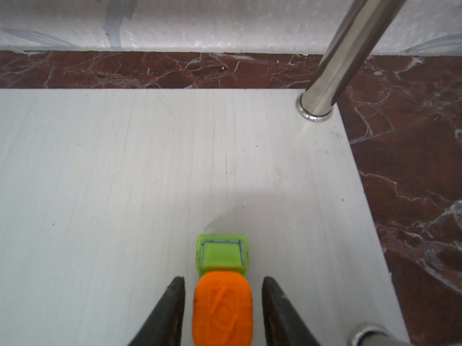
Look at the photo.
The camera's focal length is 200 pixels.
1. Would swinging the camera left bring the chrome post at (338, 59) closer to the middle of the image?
No.
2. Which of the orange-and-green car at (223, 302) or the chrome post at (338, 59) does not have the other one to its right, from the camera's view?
The chrome post.
